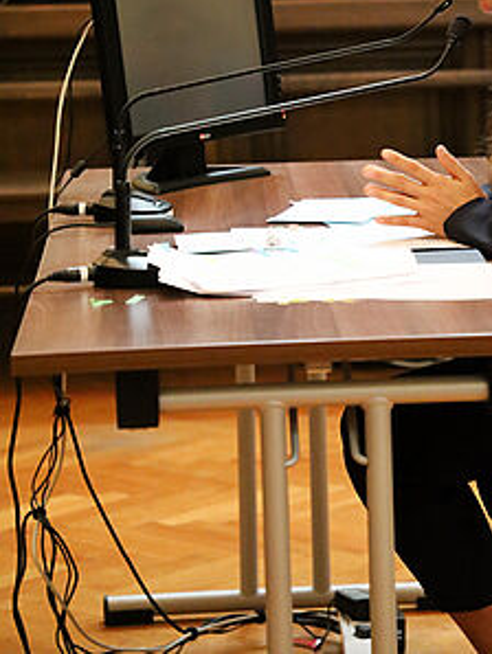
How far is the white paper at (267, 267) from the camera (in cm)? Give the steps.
Opposite edges: (153, 264), (415, 265)
Real span ≈ 38.3 cm
Span in the image = √((415 - 153)² + (265 - 264)²) = 262 px
Focal length ≈ 3440 px
Depth = focal length · real span / span in the image = 3440 · 38.3 / 262 = 502.9 cm
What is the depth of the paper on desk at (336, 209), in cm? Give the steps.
Opposite edges: (271, 216), (405, 212)
Real span ≈ 23.4 cm
Span in the image = √((405 - 271)² + (216 - 212)²) = 134 px
Depth = focal length · real span / span in the image = 3440 · 23.4 / 134 = 600.7 cm
